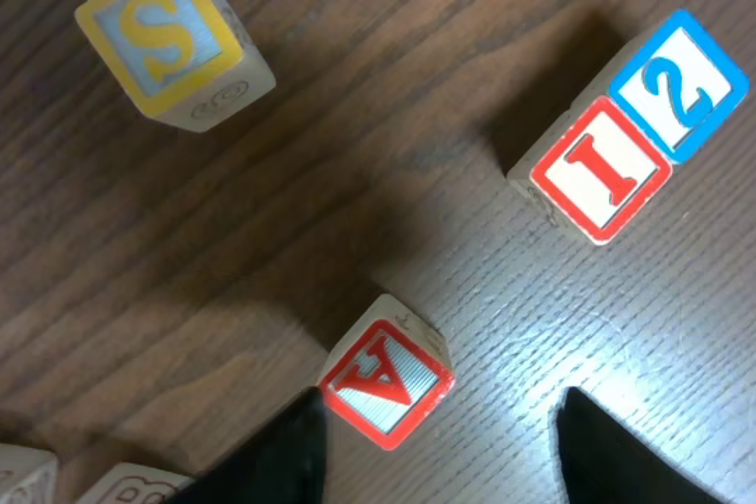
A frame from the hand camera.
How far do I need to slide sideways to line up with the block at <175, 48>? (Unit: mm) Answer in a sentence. Measured left/right from the fingertips, the block at <175, 48> sits 64 mm to the left.
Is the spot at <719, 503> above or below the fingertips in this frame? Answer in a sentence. In the frame, the spot at <719, 503> is below the fingertips.
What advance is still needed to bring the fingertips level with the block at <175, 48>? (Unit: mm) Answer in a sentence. Only counting the approach direction, the block at <175, 48> is forward of the fingertip plane by 50 mm.
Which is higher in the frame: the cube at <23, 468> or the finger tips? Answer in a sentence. The finger tips are higher in the frame.
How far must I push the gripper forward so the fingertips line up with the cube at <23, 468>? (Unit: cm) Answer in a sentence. Along the tool axis, the cube at <23, 468> sits beyond the tool tip by 2.6 cm.
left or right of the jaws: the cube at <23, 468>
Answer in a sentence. To bring the tool in line with the cube at <23, 468>, nudge it left.
